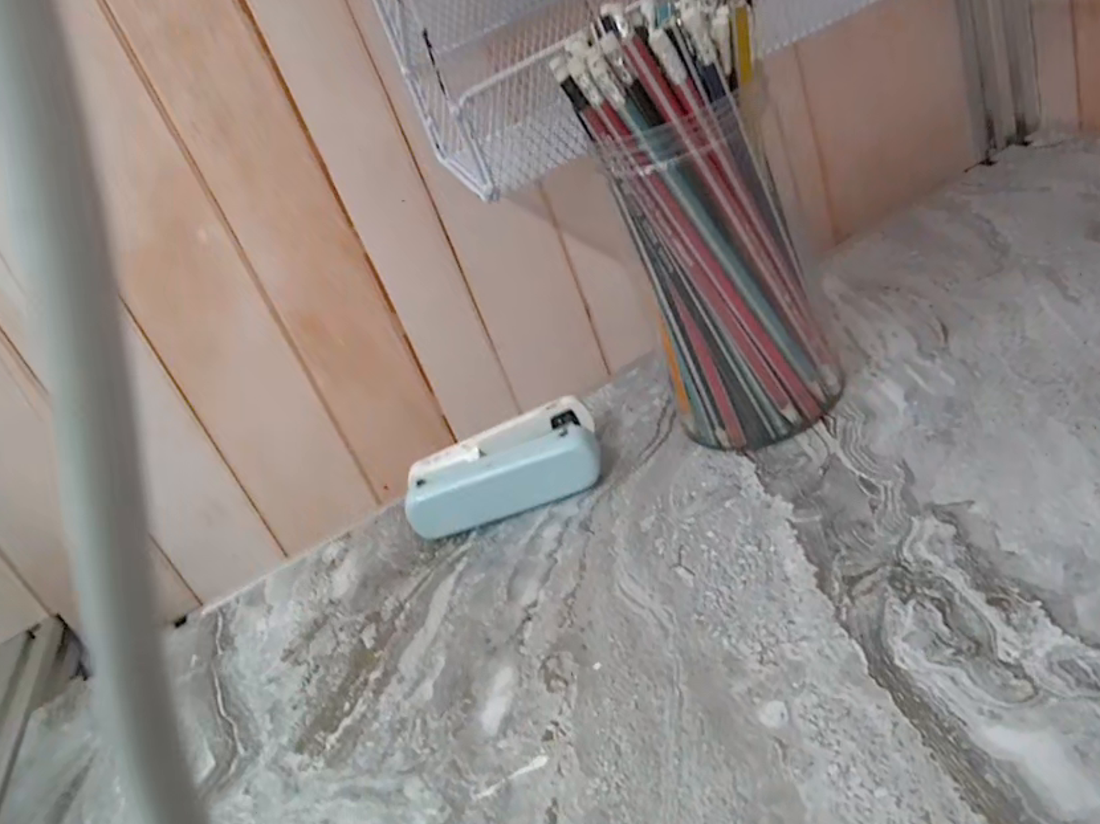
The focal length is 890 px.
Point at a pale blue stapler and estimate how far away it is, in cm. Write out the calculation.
Pixel: (505, 484)
Opposite edges: (404, 510), (598, 434)
Apparent size = sqrt((598 - 404)^2 + (510 - 434)^2) = 208 px
Real size: about 10.6 cm
Depth = focal length * real size / apparent size = 890 * 10.6 / 208 = 45.4 cm
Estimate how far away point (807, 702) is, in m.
0.297
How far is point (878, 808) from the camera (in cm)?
25.9
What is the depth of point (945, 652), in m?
0.292
